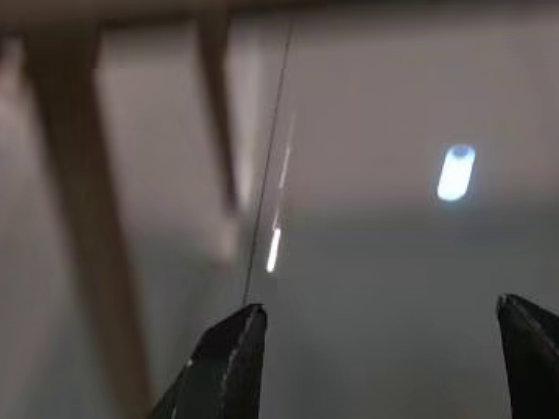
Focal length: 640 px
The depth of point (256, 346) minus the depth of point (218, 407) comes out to 2.1 centimeters.
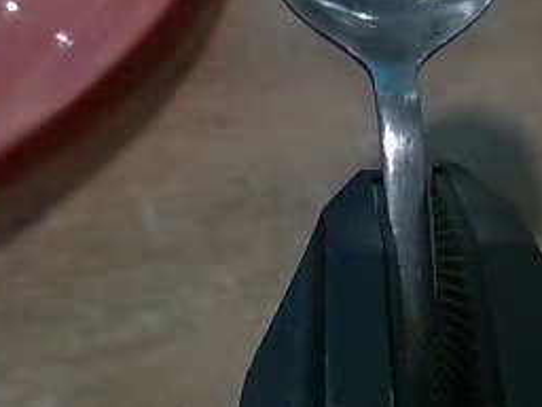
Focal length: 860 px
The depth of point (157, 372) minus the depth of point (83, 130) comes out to -4.5 centimeters.
